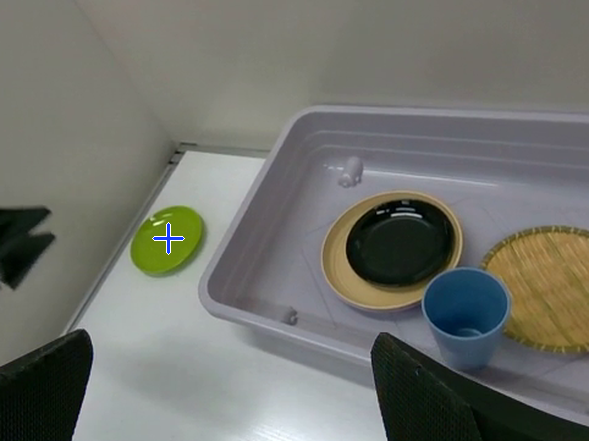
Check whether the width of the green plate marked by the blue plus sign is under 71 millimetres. Nope
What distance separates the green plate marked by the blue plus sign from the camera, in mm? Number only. 912
